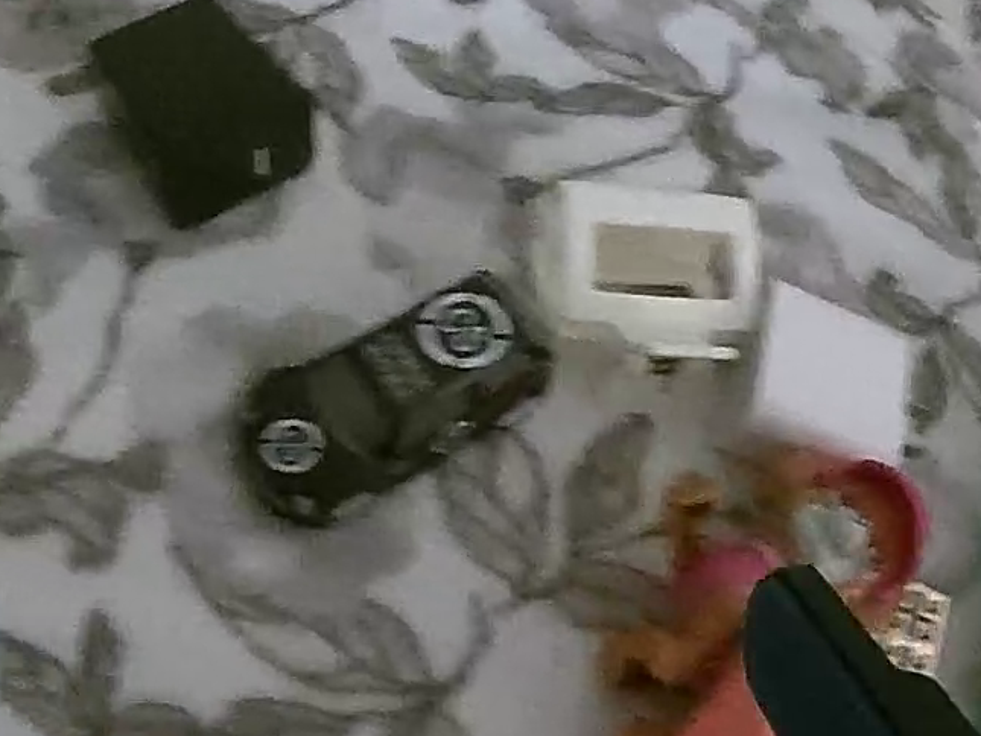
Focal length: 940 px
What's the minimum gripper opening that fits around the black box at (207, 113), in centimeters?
4.1cm.

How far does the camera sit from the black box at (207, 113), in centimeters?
21.4cm.

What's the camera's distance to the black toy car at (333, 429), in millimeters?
192mm.

